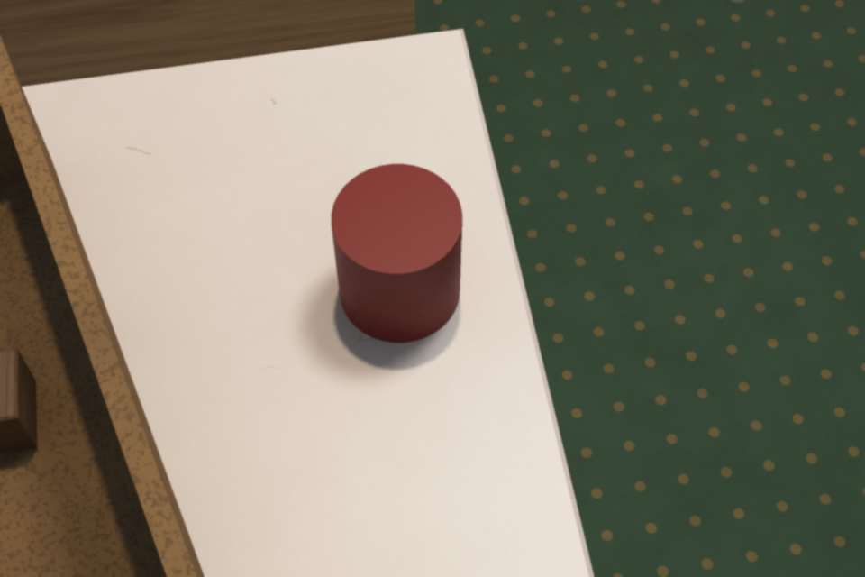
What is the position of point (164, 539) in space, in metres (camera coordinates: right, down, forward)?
(-0.075, 0.070, 0.375)

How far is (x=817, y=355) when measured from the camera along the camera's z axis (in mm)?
1392

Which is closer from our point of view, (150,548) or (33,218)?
(150,548)

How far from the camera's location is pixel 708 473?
4.348 ft

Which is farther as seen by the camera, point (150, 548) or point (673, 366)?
point (673, 366)

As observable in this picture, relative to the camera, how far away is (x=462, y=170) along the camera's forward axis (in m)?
0.530

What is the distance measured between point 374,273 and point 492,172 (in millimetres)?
98

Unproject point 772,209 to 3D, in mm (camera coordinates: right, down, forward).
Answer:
(375, -87, 1483)

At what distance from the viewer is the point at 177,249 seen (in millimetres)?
511

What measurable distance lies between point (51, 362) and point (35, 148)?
3.29 inches

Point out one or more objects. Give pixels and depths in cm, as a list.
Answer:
- cylinder (397, 251): 45.3 cm

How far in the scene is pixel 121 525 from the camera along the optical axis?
45.2 cm

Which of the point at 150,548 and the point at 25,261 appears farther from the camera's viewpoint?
the point at 25,261

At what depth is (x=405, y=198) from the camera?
46.4 cm

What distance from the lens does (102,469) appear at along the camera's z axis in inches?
18.21

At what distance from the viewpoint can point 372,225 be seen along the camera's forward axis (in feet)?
1.504

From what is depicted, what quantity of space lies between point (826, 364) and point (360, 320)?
1001 mm

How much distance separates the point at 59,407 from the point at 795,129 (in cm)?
121.8
